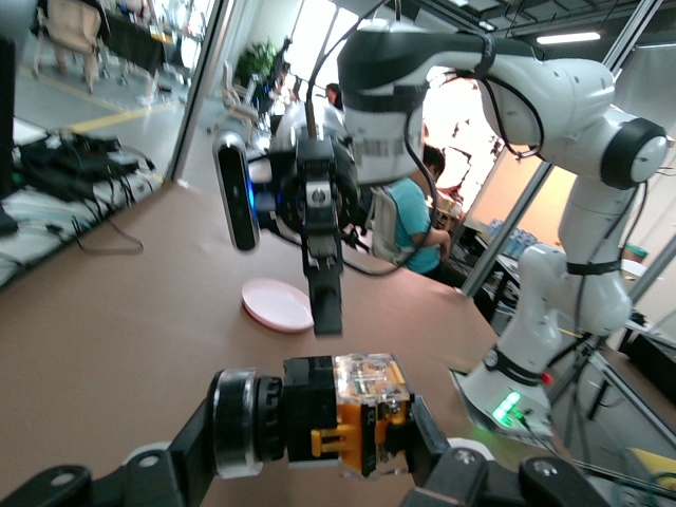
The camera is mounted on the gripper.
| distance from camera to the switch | 5.0 in |
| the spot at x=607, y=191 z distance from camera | 27.5 in |
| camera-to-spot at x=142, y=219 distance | 43.9 in |
